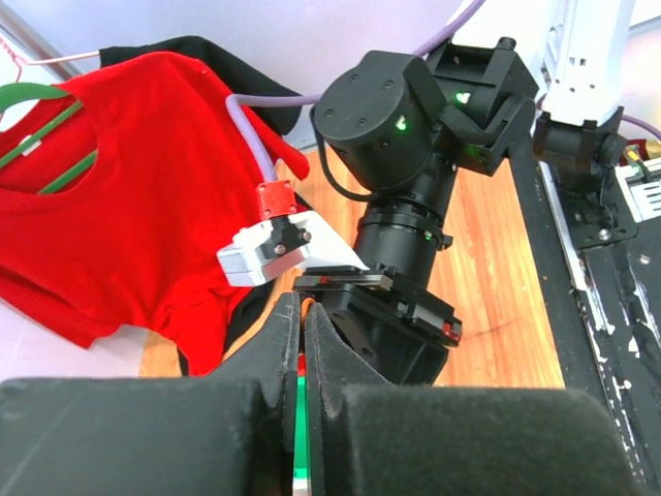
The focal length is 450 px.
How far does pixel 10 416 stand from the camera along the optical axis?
1.23 inches

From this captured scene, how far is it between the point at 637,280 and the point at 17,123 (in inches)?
29.87

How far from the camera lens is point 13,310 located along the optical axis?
64.3 cm

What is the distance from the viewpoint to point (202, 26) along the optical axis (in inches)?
29.59

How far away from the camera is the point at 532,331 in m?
0.563

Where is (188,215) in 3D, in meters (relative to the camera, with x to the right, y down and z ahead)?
(-0.234, -0.053, 0.720)

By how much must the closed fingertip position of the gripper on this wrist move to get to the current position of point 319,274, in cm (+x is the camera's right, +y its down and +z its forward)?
(0.2, -0.3, 13.4)

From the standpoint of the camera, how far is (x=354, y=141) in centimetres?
25.1

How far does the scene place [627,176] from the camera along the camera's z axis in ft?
1.967

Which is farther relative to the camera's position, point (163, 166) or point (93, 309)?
point (93, 309)

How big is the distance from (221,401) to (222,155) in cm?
64.5

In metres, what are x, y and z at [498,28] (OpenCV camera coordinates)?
(0.115, -0.151, 0.312)

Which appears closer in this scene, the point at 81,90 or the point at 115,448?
the point at 115,448

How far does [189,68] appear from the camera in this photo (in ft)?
1.825

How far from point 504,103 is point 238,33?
60.1 centimetres

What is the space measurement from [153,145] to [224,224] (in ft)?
0.622

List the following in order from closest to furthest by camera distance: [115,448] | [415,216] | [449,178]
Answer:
[115,448]
[415,216]
[449,178]

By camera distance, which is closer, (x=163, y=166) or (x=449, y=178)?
(x=449, y=178)

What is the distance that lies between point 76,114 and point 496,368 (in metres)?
0.606

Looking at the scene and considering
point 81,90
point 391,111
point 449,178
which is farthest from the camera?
point 81,90

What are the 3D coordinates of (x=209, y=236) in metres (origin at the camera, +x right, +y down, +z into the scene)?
(-0.211, -0.020, 0.761)

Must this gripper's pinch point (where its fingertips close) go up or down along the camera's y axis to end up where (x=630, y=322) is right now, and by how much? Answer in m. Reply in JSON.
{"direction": "down", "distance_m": 0.065}

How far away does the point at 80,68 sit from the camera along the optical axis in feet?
2.666

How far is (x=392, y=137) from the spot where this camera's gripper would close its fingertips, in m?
0.141

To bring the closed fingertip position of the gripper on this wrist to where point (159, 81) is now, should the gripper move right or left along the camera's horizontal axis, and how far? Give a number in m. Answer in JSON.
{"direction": "left", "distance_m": 0.206}

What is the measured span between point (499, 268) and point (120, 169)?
1.765 feet

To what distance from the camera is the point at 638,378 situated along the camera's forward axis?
0.494 metres
